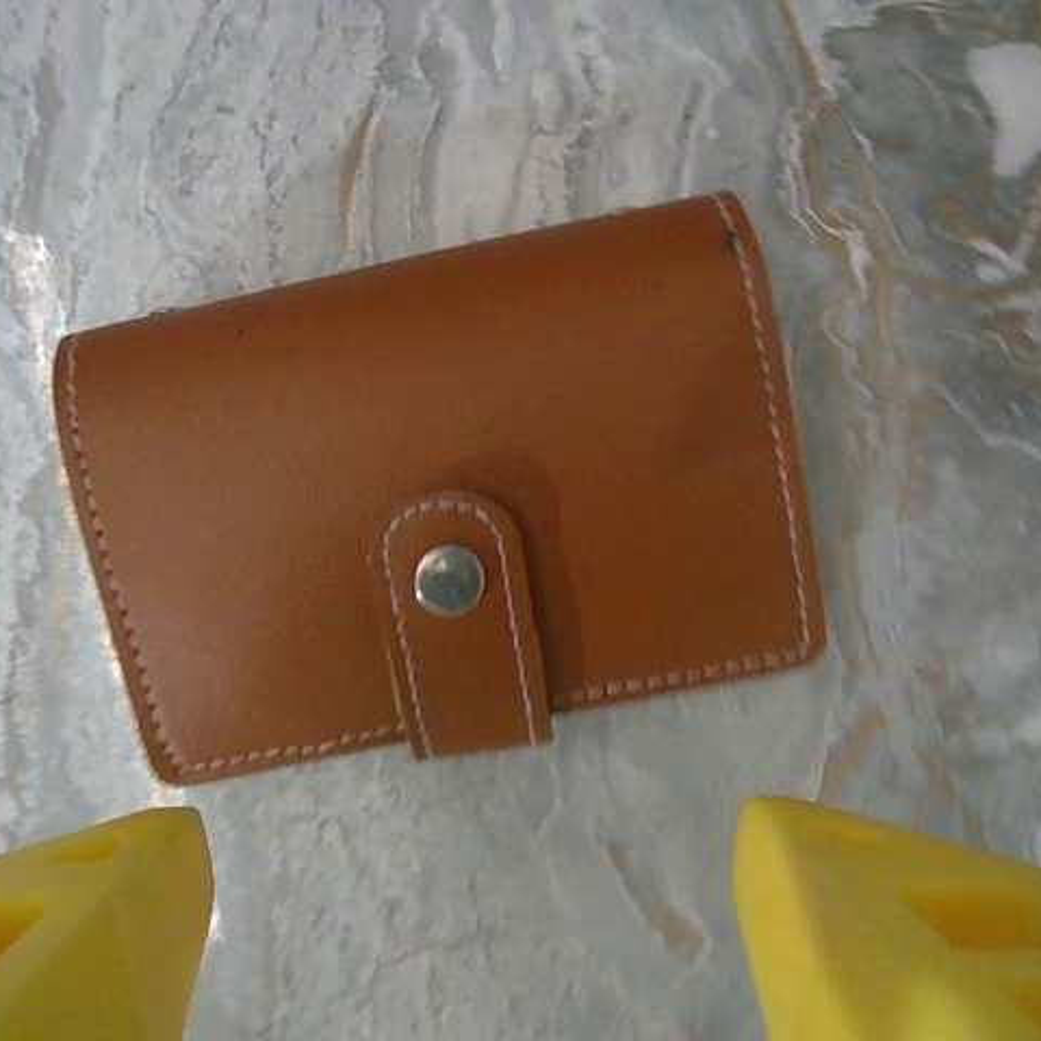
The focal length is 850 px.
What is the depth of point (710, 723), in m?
0.14
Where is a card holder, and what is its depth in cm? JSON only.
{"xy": [267, 476], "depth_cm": 12.2}
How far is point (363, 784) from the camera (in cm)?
14.8
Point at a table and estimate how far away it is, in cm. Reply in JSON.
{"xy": [981, 434], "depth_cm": 14.1}
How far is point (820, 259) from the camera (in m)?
0.14
